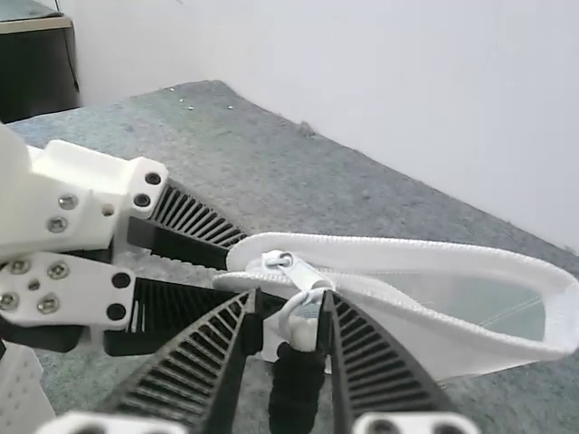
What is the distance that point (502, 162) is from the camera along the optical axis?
53.3 cm

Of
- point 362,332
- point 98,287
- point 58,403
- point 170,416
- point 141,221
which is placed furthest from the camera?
point 58,403

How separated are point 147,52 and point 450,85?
0.72 meters

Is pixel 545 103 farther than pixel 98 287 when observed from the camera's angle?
Yes

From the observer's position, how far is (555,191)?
20.06 inches

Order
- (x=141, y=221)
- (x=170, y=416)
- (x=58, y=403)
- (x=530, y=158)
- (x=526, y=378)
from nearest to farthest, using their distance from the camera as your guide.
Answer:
(x=170, y=416), (x=141, y=221), (x=58, y=403), (x=526, y=378), (x=530, y=158)

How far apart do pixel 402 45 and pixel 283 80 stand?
23.0cm

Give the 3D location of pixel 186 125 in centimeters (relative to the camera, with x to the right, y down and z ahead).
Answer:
(-18.3, -15.1, 66.9)

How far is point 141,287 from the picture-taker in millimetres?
155

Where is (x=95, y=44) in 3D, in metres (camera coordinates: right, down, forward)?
(-0.535, -0.455, 1.077)

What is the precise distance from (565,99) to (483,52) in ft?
0.35

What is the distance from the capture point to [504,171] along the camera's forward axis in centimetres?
53.7

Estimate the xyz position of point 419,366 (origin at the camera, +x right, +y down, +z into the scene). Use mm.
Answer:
(28, 35, 95)

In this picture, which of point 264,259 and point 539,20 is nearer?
point 264,259

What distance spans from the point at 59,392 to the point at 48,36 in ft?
4.02

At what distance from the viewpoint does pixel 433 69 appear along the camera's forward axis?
0.54m

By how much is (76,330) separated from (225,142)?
1.698 feet

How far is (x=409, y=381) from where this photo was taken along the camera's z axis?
0.09 metres

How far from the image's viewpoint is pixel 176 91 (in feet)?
2.54

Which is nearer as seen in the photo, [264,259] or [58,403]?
[264,259]

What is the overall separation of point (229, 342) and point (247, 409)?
0.749ft

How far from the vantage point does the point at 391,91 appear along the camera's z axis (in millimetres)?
589

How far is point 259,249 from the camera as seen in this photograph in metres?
0.16
